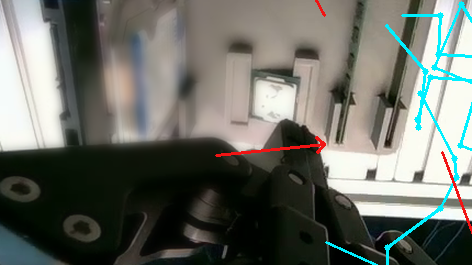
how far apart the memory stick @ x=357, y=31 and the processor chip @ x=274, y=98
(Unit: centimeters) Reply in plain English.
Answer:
7.4 cm
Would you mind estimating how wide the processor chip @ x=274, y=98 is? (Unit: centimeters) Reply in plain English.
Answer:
Something like 3.3 cm.
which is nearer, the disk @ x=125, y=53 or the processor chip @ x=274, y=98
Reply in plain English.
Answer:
The disk.
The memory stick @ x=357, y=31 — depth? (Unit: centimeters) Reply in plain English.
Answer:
Maybe 28.5 cm.
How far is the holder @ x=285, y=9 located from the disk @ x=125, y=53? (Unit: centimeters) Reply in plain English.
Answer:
Roughly 14.5 cm in a straight line.
